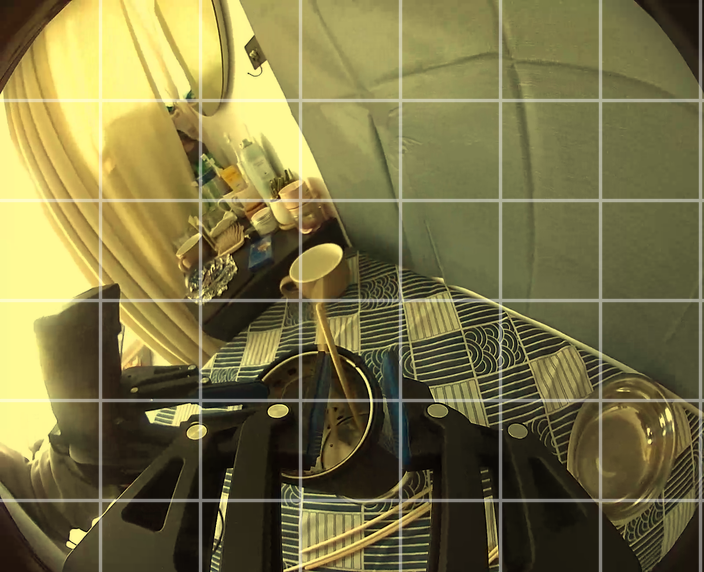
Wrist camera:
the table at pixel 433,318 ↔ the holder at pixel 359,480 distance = 26.7 cm
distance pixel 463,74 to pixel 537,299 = 26.9 cm
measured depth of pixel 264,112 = 45.3 cm
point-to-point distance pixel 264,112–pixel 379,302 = 45.1 cm
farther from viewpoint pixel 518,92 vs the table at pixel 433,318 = The table at pixel 433,318
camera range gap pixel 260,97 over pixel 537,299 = 13.9 cm
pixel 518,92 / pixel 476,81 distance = 3.9 cm
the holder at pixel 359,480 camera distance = 16.1 cm
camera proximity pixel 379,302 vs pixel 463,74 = Pixel 463,74
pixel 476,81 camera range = 16.2 cm
